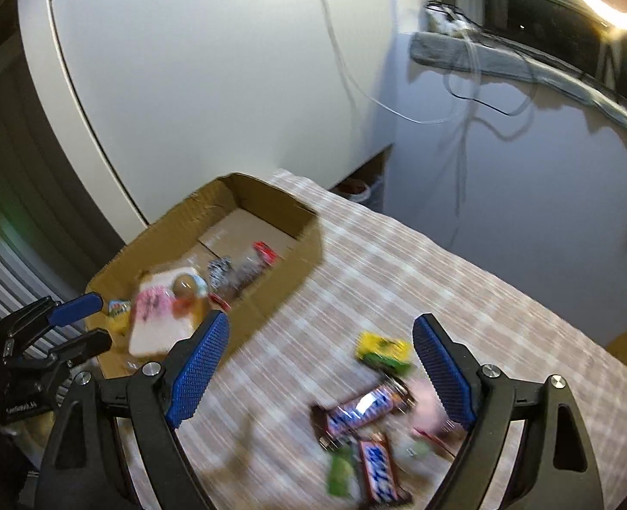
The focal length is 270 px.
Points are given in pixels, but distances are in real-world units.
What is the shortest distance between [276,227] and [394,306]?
172 millimetres

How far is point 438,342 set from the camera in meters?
0.086

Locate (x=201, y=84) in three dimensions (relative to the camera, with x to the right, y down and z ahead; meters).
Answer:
(-0.143, -0.212, 0.261)

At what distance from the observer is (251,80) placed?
1.011 feet

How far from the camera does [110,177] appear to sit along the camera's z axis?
0.232 m

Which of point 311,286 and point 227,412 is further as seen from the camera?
point 311,286

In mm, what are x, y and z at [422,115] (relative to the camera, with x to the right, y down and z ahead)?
(270, -344, 554)

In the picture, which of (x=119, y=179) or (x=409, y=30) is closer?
(x=119, y=179)

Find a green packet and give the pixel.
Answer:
(341, 474)

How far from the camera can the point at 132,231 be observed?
28.6 centimetres

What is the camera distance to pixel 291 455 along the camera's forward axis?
17.0cm

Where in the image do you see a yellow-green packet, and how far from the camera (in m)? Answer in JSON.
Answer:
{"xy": [384, 349], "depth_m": 0.213}

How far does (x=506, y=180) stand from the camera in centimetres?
48.3

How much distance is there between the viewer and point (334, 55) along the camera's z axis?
0.374 m

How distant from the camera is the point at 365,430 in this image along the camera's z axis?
0.555 feet

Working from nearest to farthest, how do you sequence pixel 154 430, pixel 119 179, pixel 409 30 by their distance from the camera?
pixel 154 430, pixel 119 179, pixel 409 30

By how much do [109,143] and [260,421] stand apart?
0.326 metres

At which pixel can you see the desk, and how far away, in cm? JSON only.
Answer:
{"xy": [468, 282], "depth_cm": 24.7}

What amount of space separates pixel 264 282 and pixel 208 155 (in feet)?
0.732

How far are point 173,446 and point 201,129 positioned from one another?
35.0 centimetres
